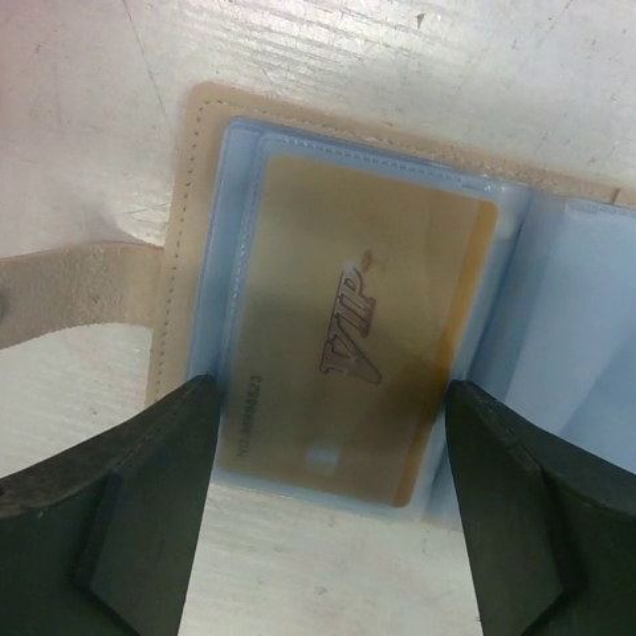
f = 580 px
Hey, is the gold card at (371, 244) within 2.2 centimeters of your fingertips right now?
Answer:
No.
